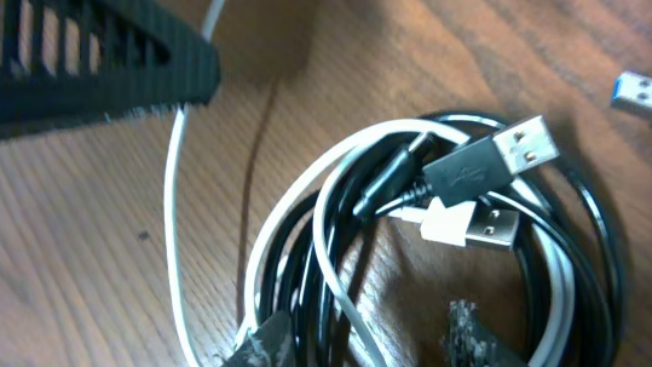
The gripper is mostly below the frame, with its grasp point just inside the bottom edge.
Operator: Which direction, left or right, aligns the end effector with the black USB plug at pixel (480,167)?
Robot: right
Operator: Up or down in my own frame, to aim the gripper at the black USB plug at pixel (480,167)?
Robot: up
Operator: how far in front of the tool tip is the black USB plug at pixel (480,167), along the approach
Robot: ~1.1 in
